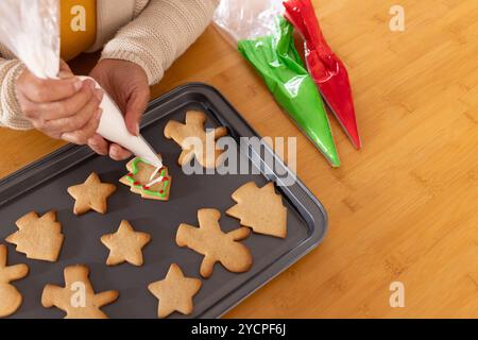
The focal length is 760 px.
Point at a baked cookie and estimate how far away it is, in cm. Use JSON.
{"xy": [78, 295], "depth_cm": 82.4}
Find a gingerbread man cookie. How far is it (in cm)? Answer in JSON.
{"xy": [216, 243], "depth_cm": 86.1}
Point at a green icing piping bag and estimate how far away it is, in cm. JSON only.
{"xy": [291, 84], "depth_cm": 96.6}
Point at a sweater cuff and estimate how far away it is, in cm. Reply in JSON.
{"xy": [134, 57], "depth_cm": 89.8}
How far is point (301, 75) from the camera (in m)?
0.975
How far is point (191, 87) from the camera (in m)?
0.963
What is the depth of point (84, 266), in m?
0.844
